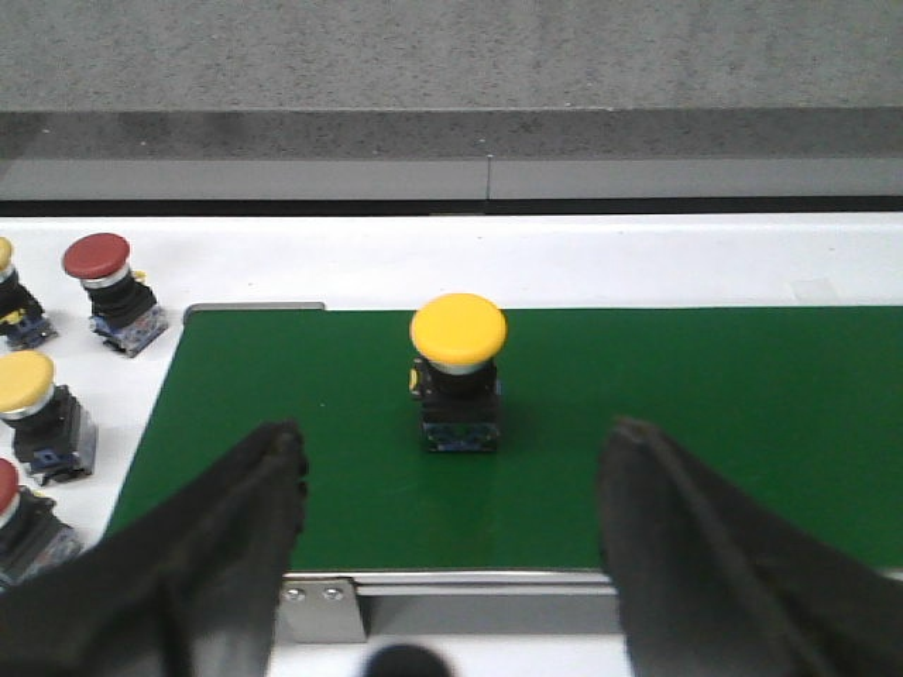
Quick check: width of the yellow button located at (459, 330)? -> 39 mm or so.
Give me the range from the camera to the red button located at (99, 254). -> Roughly 411 mm.
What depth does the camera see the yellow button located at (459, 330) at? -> Roughly 280 mm from the viewpoint.
